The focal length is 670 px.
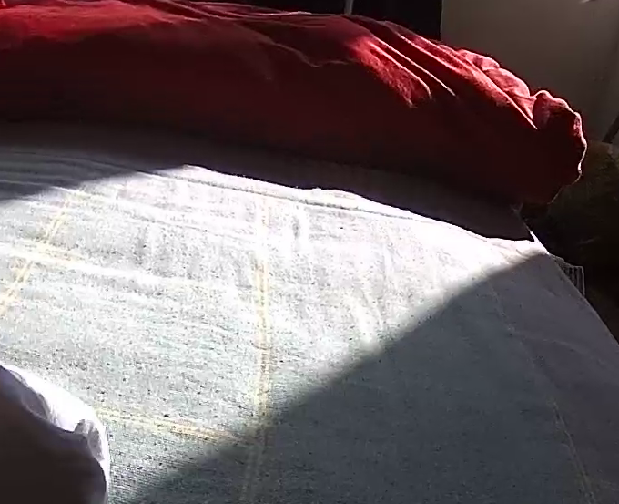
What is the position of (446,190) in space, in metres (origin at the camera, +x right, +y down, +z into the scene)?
(0.160, -0.075, 0.789)

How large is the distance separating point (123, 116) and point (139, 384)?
1.501 ft

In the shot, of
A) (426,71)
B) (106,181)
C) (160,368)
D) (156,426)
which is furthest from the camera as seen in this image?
(426,71)

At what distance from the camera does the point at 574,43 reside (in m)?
2.43

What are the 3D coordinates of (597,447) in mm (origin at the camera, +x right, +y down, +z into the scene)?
(184, 114, 389)

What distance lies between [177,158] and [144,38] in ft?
0.54

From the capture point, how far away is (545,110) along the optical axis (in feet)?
2.60

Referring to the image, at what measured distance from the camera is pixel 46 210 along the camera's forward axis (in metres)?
0.50

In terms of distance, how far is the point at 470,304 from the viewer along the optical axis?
0.52 m

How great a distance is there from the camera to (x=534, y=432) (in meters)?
0.38

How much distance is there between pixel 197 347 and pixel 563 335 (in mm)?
305

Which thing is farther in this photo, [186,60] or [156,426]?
[186,60]

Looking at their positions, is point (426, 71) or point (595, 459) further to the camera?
point (426, 71)

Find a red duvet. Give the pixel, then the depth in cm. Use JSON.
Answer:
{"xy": [51, 56], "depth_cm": 69.3}

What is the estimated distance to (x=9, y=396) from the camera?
11.9 cm

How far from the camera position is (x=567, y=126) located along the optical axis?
78.7cm

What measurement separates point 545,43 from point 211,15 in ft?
6.31

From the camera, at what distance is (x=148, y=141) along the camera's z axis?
2.304 ft
